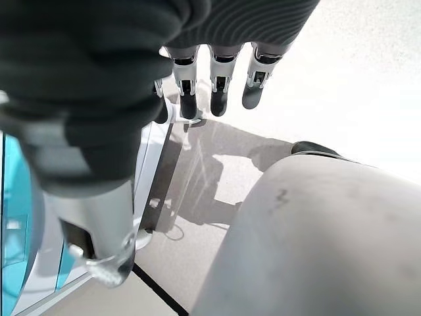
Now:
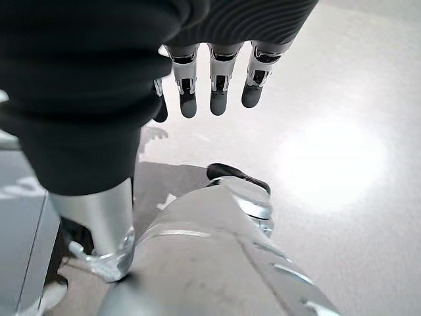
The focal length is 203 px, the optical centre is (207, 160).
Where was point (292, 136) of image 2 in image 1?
[409, 118]
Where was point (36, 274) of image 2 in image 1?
[133, 219]
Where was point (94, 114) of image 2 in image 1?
on the gripper
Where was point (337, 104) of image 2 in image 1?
out of view
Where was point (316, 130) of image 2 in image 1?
out of view
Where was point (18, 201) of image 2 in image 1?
hidden
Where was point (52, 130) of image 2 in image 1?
on the gripper
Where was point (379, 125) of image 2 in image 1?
out of view
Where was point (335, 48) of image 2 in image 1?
out of view
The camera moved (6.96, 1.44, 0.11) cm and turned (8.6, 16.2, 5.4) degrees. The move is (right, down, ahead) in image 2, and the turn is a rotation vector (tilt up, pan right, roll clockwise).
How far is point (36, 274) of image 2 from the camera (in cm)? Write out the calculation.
In image 1: (133, 219)
Lens distortion: small
With the camera's turn undone = (133, 219) rotated by (-8.6, -16.2, -5.4) degrees = (60, 279)
Parallax in x = 60 - 36 = 24 px
Pixels from centre = 60 - 207 = -147 px
Depth = (focal length · move right - pixels from centre · move ahead) / parallax = (203 · 6.96 - (-147) · 0.11) / 24 = (1412.88 - (-16.17)) / 24 = 1429.05 / 24 = 59.5 cm
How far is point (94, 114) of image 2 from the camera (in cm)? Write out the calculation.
In image 1: it moves with the camera, so can't triangulate
Estimated depth ≈ 4.8 cm
